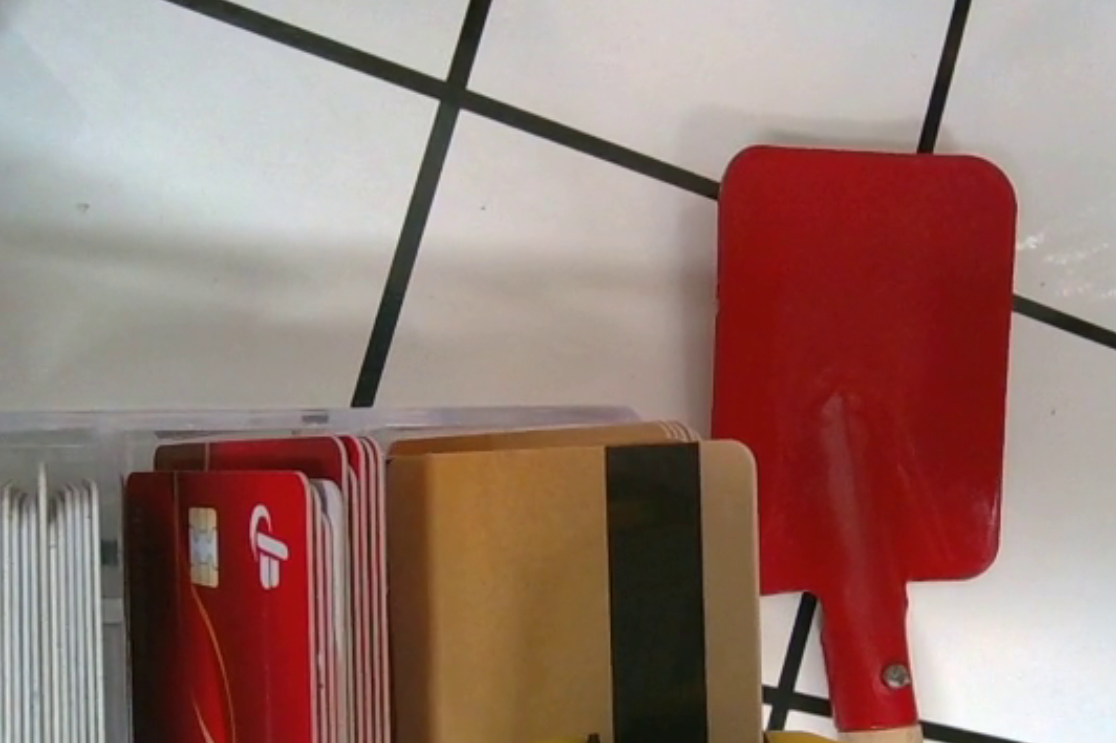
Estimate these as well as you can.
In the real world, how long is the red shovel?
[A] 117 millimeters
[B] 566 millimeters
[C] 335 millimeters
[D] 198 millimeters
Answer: A
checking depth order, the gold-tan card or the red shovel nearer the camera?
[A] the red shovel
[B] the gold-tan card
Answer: B
